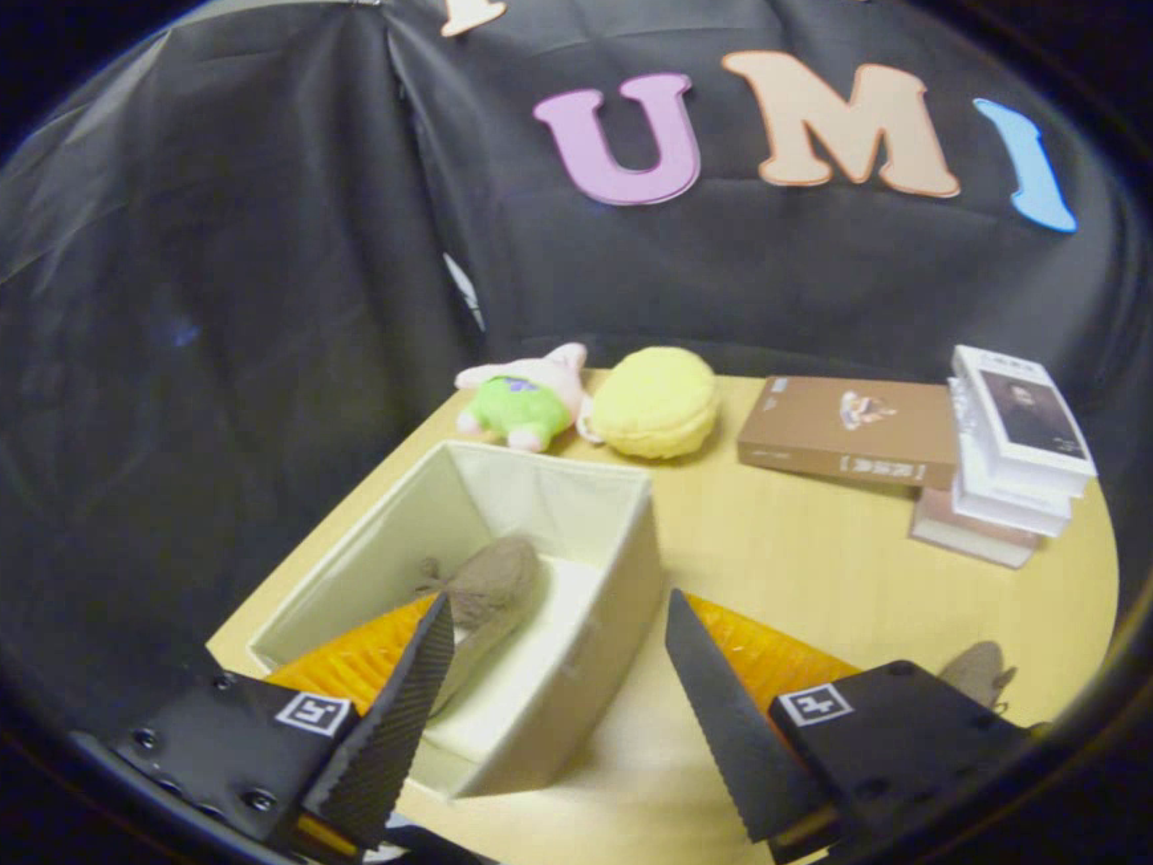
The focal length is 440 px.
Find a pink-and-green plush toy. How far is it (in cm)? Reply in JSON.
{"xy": [527, 405], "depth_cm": 57.6}
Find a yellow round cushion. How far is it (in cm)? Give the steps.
Location: (656, 398)
Opposite edges: (597, 392), (717, 412)
Size in the image = √((717 − 597)² + (412 − 392)²) = 122 px
Physical size ≈ 15.5 cm
Distance = focal length × physical size ÷ size in the image = 440 × 15.5 ÷ 122 = 55.9 cm
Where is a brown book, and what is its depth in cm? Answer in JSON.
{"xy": [833, 425], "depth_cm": 45.6}
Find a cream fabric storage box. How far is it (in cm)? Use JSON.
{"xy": [479, 495], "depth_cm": 41.6}
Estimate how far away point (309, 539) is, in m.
0.61
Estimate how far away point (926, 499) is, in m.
0.34
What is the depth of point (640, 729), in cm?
28.5
